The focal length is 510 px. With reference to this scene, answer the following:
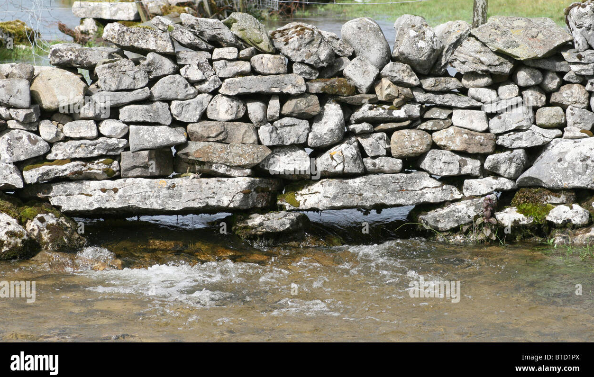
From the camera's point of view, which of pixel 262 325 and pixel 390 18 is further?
pixel 390 18

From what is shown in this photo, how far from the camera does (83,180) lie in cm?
629

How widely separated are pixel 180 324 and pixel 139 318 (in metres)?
0.40

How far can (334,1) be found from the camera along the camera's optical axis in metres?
13.8

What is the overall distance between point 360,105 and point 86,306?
3914 mm

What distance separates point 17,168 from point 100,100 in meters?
1.29

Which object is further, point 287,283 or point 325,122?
point 325,122

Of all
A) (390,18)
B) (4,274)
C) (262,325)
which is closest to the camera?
(262,325)

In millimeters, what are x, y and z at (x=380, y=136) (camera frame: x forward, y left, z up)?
(6556, -1062, 661)

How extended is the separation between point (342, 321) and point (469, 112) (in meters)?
3.50

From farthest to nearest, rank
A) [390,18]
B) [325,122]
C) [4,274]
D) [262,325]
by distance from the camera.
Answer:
[390,18]
[325,122]
[4,274]
[262,325]

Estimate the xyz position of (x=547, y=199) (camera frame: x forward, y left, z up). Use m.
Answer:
(6.63, -3.22, -0.14)

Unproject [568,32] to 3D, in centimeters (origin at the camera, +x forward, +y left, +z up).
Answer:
(651, -342, 197)

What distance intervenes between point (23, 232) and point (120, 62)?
225 cm

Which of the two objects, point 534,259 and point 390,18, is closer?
point 534,259

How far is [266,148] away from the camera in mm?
6308

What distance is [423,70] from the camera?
21.4 ft

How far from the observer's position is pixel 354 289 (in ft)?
17.3

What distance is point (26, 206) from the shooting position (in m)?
6.24

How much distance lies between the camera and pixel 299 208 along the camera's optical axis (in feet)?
21.6

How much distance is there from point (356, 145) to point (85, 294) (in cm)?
355

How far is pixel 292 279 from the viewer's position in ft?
18.2

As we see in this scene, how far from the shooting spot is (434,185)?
670cm
